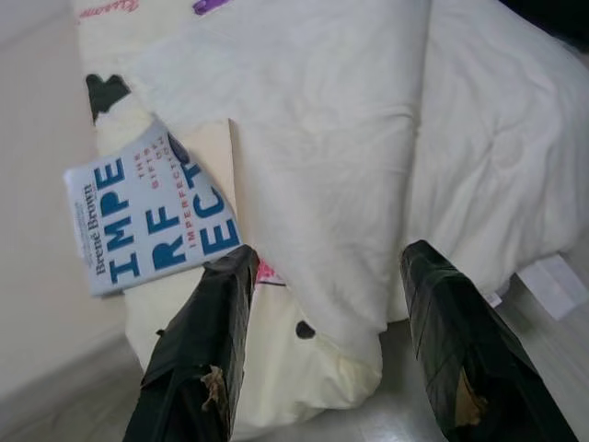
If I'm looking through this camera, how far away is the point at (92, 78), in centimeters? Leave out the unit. 56.1
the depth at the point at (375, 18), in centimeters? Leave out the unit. 39.4
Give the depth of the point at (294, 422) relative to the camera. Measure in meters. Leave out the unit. 0.303
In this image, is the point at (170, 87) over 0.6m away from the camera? no
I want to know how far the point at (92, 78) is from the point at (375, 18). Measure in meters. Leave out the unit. 0.426
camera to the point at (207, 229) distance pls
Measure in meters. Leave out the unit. 0.342
